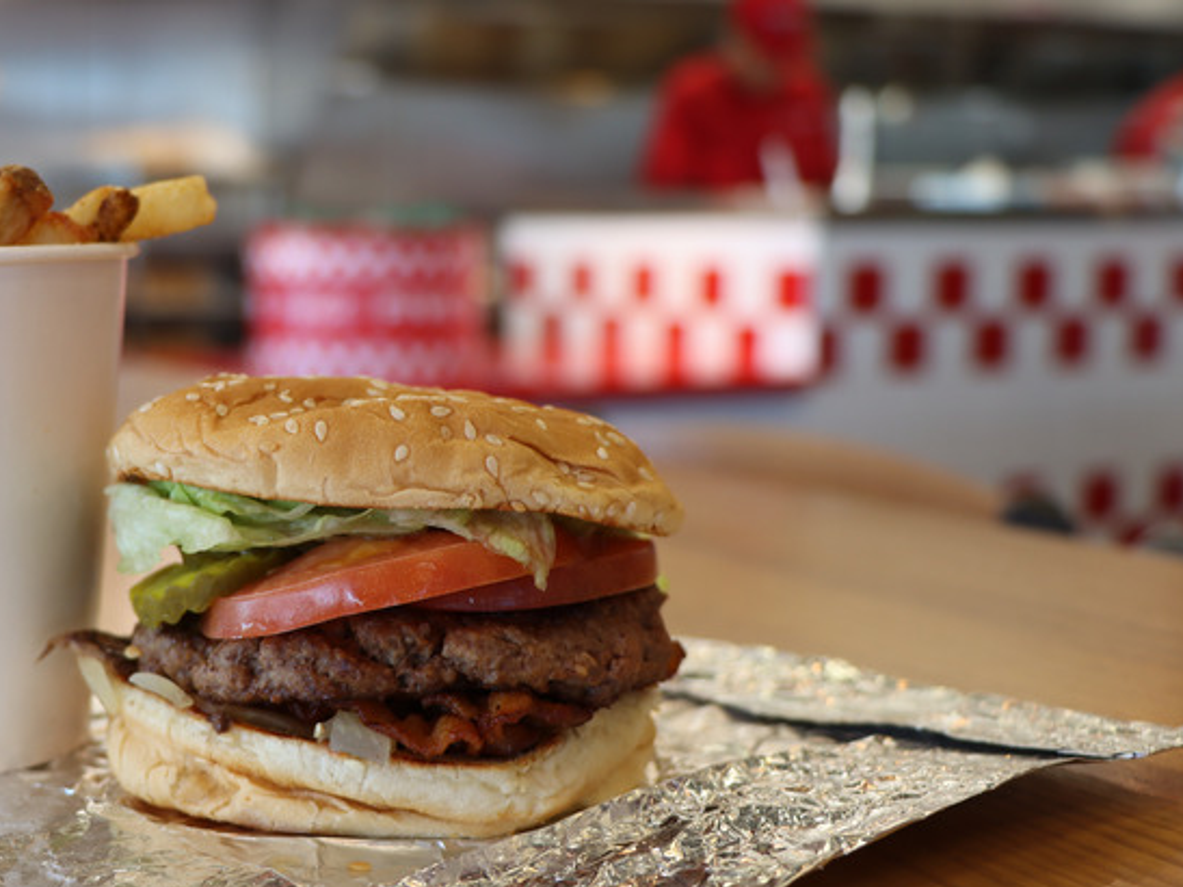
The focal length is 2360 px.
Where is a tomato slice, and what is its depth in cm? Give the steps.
Location: (360, 583)
Edges: (204, 613), (515, 561)
Apparent span = sqrt((515 - 204)^2 + (613 - 561)^2) = 315 px
True span: about 6.2 cm
Depth = focal length * true span / apparent span = 2360 * 6.2 / 315 = 46.5 cm
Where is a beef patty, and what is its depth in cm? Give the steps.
Location: (427, 656)
Edges: (141, 665), (682, 647)
Apparent span = sqrt((682 - 141)^2 + (665 - 647)^2) = 541 px
True span: about 10.9 cm
Depth = focal length * true span / apparent span = 2360 * 10.9 / 541 = 47.5 cm
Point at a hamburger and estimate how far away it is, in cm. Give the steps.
Location: (379, 609)
Edges: (72, 634), (660, 621)
Apparent span = sqrt((660 - 72)^2 + (634 - 621)^2) = 588 px
True span: about 11.8 cm
Depth = focal length * true span / apparent span = 2360 * 11.8 / 588 = 47.4 cm
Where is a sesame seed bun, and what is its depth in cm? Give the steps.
Location: (390, 448)
Edges: (122, 427), (658, 474)
Apparent span = sqrt((658 - 122)^2 + (474 - 427)^2) = 538 px
True span: about 10.6 cm
Depth = focal length * true span / apparent span = 2360 * 10.6 / 538 = 46.5 cm
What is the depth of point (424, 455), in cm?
45.7
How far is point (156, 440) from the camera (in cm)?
47.0
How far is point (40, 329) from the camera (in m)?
0.48
